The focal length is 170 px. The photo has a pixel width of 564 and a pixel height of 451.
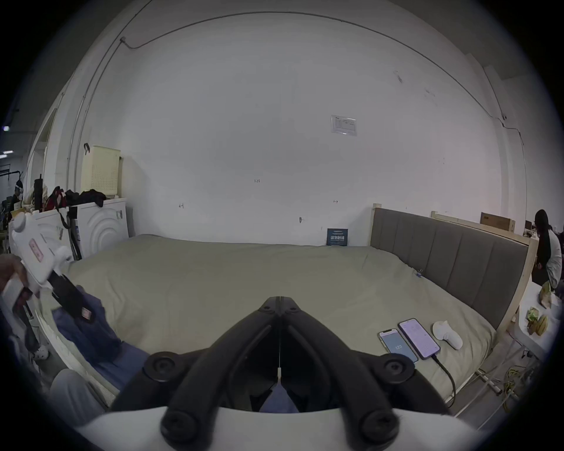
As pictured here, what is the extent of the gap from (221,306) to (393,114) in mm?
1897

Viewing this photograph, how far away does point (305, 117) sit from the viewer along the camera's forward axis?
111.9 centimetres

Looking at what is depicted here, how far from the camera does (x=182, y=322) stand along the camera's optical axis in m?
0.371

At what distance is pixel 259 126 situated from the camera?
1124mm

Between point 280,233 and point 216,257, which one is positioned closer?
point 216,257

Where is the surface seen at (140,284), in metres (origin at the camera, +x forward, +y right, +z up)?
(0.492, -0.577, -0.237)

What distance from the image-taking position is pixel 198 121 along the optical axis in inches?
42.98

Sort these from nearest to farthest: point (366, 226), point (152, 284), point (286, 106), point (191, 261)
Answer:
point (152, 284), point (191, 261), point (286, 106), point (366, 226)

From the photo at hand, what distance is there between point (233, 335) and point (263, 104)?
4.736ft

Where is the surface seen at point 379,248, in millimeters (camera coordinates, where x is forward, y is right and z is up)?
(1042, 688, -159)

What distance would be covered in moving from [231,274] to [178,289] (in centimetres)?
24.2

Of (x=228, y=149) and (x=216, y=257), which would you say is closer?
(x=216, y=257)

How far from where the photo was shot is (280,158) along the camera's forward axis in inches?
46.22

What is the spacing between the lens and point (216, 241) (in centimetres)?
126.0

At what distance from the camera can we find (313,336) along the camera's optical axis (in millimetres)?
64

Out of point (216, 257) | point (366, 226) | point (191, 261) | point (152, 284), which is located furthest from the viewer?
point (366, 226)

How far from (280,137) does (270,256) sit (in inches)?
34.21

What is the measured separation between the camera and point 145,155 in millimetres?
1114

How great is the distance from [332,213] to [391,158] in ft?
2.455

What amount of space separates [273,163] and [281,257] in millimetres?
691

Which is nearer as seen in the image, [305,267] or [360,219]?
[305,267]

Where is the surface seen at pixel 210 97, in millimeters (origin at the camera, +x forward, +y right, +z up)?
(1052, -608, 1092)

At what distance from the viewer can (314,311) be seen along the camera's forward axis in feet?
1.602
